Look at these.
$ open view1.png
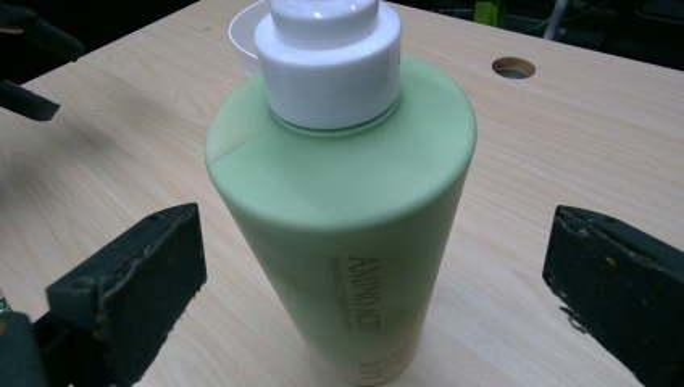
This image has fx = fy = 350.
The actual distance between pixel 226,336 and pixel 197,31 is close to 0.501 m.
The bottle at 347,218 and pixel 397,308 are 0.059 m apart.
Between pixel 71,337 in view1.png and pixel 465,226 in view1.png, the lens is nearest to pixel 71,337 in view1.png.
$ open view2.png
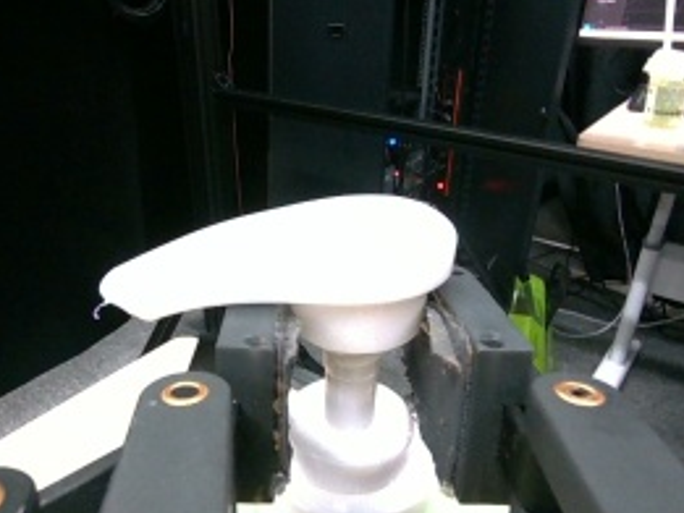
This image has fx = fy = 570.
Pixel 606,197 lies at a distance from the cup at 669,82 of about 0.795 m.
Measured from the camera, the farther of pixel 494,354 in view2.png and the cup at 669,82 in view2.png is the cup at 669,82 in view2.png.
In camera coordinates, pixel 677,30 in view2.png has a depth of 1.262 m.
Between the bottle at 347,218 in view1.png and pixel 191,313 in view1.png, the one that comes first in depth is the bottle at 347,218 in view1.png.
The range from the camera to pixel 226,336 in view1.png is 0.243 m.
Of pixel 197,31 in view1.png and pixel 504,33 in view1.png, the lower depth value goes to pixel 504,33 in view1.png.
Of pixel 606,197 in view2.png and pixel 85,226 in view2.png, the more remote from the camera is pixel 606,197 in view2.png.
